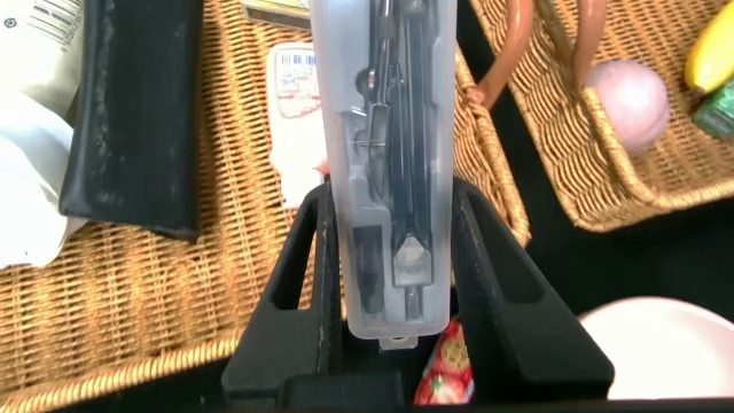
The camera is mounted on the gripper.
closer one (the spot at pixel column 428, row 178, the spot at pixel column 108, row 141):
the spot at pixel column 428, row 178
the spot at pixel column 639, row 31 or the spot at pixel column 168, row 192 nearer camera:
the spot at pixel column 168, row 192
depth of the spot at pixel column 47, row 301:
228 mm
